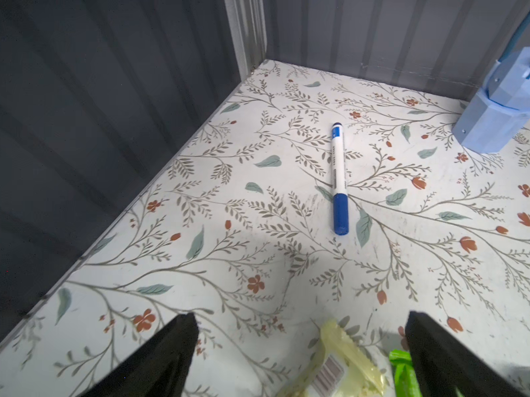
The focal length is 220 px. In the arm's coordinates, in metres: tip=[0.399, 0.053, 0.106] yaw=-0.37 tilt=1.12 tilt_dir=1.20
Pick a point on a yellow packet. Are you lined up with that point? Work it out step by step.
Yellow packet: at (341, 374)
Where the gripper would land, going straight down: (297, 348)
Offset right in the picture ≈ 0.029 m
Offset up in the picture ≈ -0.016 m
Picture right, in the arm's axes = (cos(yaw), sin(yaw)) = (cos(-0.37), sin(-0.37)) = (0.932, -0.362)
Picture up, in the arm's axes = (-sin(yaw), cos(yaw)) = (0.362, 0.932)
Move = offset right · picture right + offset up · picture up = 0.029 · (0.932, -0.362) + (-0.016) · (0.362, 0.932) = (0.021, -0.025) m
New position = tip + move = (0.399, 0.053) + (0.021, -0.025) = (0.420, 0.028) m
Distance to move = √(0.021² + (-0.025)²) = 0.033 m
Lined up (within 0.02 m)? 0.033 ≥ 0.02, so no
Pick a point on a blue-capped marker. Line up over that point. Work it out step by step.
Blue-capped marker: at (341, 218)
Where the gripper would land, going straight down: (297, 348)
Offset right in the picture ≈ 0.043 m
Offset up in the picture ≈ 0.099 m
Picture right, in the arm's axes = (cos(yaw), sin(yaw)) = (cos(-0.37), sin(-0.37)) = (0.932, -0.362)
Picture up, in the arm's axes = (-sin(yaw), cos(yaw)) = (0.362, 0.932)
Move = offset right · picture right + offset up · picture up = 0.043 · (0.932, -0.362) + 0.099 · (0.362, 0.932) = (0.076, 0.077) m
New position = tip + move = (0.399, 0.053) + (0.076, 0.077) = (0.475, 0.130) m
Distance to move = √(0.076² + 0.077²) = 0.108 m
Already lined up (within 0.02 m)? 0.108 ≥ 0.02, so no
